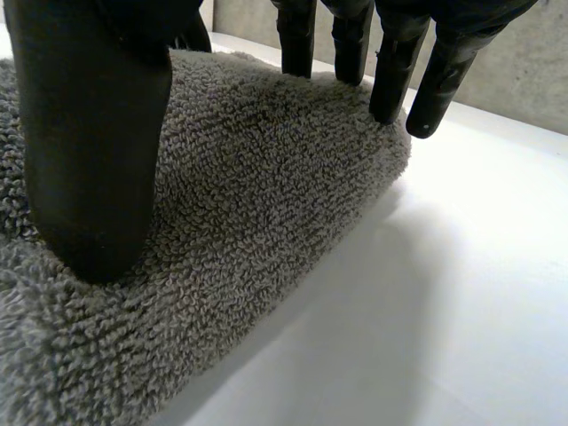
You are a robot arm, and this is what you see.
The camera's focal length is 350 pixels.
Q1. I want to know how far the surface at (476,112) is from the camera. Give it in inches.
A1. I'd estimate 21.2 inches.

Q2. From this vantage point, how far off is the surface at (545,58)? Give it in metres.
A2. It's 0.486 metres away.

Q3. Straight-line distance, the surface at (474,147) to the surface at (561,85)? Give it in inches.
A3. Just about 8.8 inches.

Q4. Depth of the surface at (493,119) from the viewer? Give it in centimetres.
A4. That's 51.6 centimetres.

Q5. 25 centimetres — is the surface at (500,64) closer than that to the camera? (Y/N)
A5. N

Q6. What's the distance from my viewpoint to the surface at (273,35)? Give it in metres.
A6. Roughly 0.770 metres.

